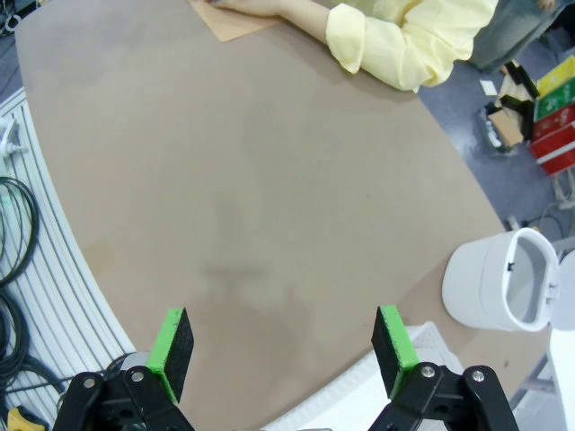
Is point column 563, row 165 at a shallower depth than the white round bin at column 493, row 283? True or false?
false
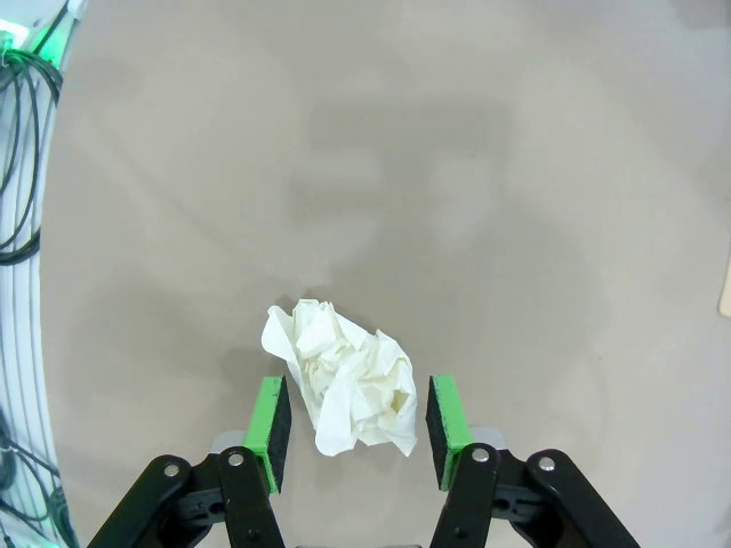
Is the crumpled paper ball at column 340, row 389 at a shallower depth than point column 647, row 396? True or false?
true
